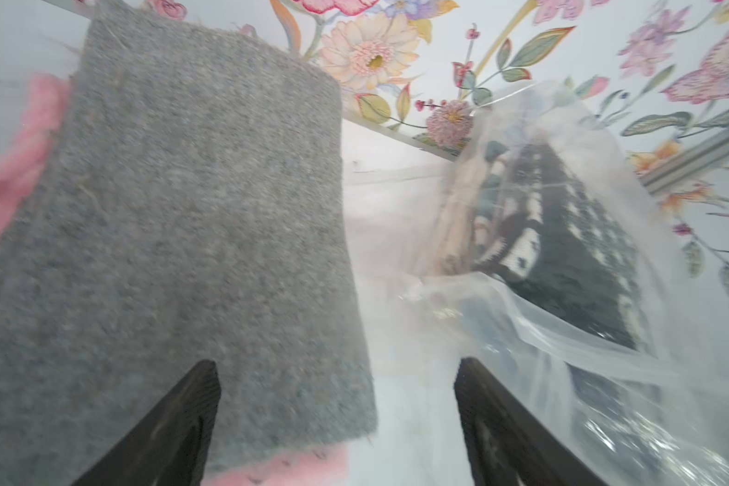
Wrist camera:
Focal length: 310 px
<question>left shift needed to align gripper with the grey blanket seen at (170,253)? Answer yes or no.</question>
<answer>yes</answer>
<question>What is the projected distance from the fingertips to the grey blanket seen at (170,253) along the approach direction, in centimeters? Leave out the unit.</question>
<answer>8.0</answer>
